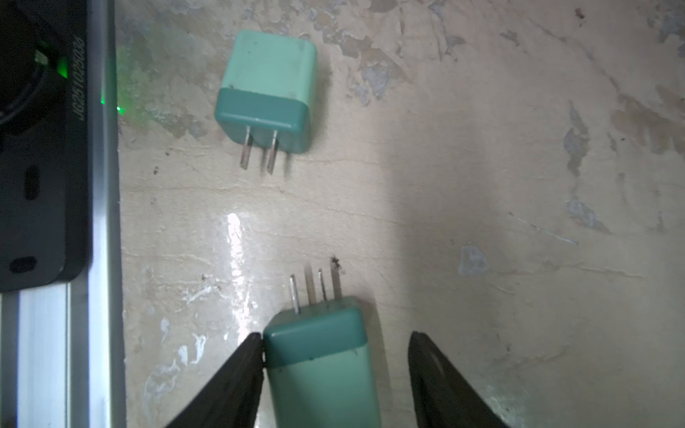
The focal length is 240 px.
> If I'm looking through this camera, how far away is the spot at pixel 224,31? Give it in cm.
Around 14.3 cm
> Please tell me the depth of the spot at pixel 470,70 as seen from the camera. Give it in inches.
Around 5.8 in
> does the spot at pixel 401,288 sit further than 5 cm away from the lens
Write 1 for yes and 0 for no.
1
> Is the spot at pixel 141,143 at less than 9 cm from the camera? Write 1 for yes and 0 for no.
0
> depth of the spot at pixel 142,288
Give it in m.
Around 0.119 m
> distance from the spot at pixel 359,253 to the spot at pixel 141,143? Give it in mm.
Around 130 mm
